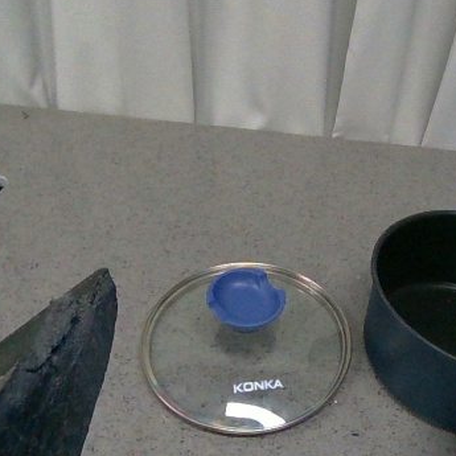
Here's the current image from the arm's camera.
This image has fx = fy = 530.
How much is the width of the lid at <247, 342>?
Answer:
16.5 centimeters
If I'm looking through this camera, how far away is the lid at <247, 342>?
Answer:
42.7 centimeters
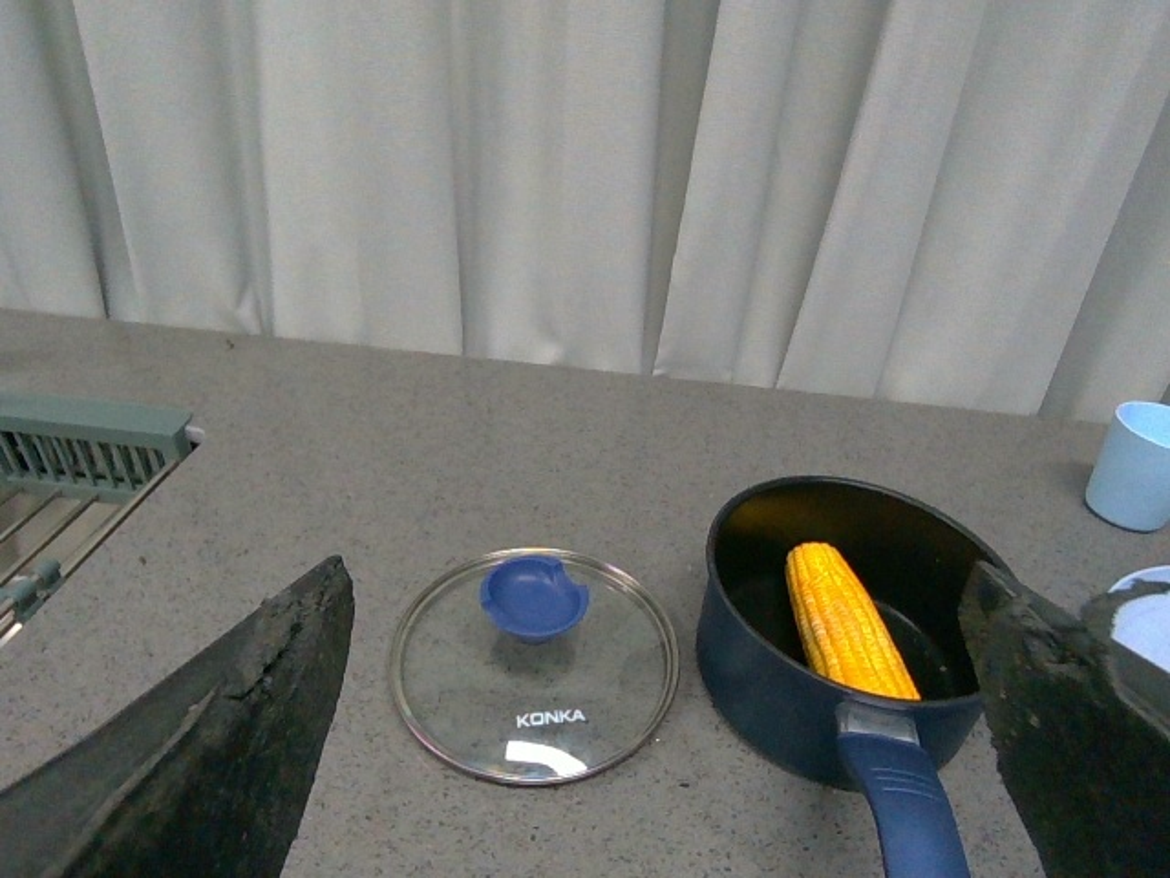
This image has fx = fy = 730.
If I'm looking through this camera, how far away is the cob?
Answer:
37.4 centimeters
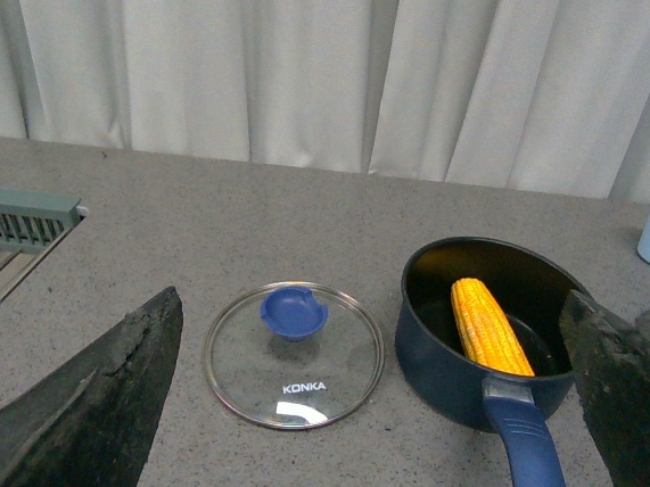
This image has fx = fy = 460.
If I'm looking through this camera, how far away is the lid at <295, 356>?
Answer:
42.1 centimeters
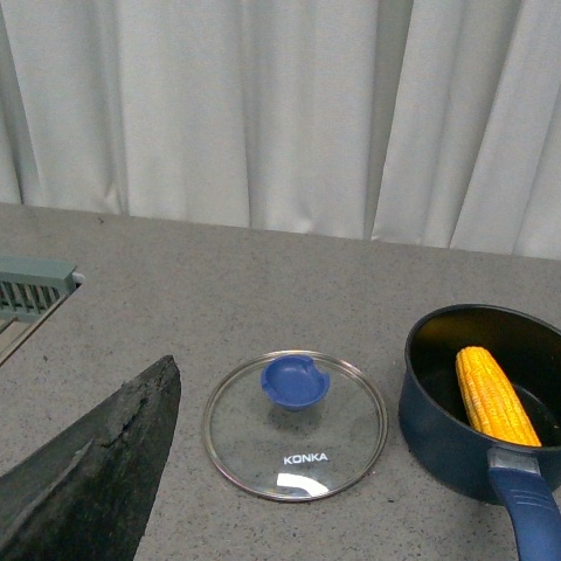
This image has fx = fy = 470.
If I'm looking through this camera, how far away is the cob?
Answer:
37.8 centimeters
